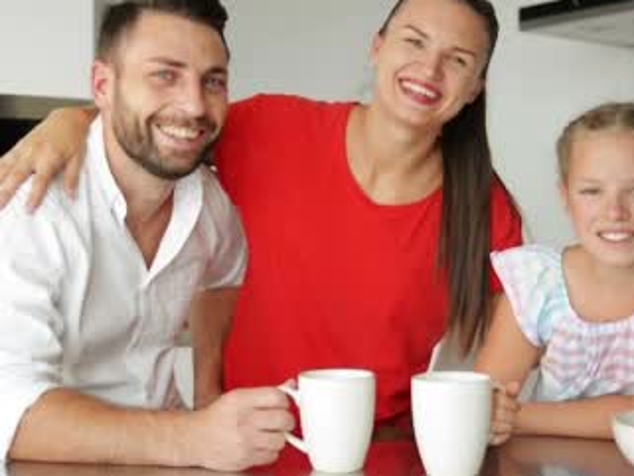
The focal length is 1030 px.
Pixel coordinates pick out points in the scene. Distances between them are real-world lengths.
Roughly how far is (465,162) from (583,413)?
1.97 ft

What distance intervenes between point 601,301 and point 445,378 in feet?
1.66

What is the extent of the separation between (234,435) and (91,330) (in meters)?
0.47

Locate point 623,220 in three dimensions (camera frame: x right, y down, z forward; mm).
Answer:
(411, -24, 1372)

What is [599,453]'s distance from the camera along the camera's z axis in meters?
1.08

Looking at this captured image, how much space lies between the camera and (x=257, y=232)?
1727 millimetres

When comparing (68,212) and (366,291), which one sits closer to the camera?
(68,212)

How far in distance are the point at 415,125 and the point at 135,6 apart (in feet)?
1.54

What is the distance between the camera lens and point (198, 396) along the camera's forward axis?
1769 mm

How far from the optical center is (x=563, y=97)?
11.0 feet

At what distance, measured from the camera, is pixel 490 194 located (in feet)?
5.53

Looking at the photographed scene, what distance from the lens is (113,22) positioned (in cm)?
143

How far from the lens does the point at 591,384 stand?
4.58 ft

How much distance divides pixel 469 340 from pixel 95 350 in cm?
58

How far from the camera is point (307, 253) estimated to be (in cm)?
169

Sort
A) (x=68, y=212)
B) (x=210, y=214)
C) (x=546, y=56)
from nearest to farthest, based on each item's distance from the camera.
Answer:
(x=68, y=212) < (x=210, y=214) < (x=546, y=56)

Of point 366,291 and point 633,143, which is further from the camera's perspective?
point 366,291

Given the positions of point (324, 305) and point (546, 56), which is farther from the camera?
point (546, 56)

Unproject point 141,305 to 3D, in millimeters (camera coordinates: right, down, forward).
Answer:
(-242, 92, 1431)

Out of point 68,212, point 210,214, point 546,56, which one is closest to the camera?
point 68,212

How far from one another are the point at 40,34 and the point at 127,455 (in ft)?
6.28

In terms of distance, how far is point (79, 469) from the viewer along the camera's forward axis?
992mm

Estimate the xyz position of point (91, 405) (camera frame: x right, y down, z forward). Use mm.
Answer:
(-233, 174, 1077)
